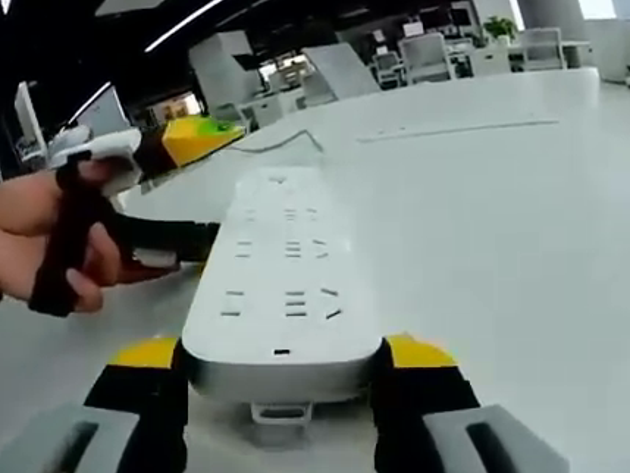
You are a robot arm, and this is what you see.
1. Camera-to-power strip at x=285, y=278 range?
about 13.2cm
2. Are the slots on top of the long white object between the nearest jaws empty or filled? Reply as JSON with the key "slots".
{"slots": "empty"}
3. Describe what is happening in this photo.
A white power strip sits between the yellow-tipped jaws of the gripper nearest the camera, over a glossy white table. On the left, a person's hand holds another device with a yellow tip. Desks, chairs and a green plant can be seen in the background.
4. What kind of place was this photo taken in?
An office
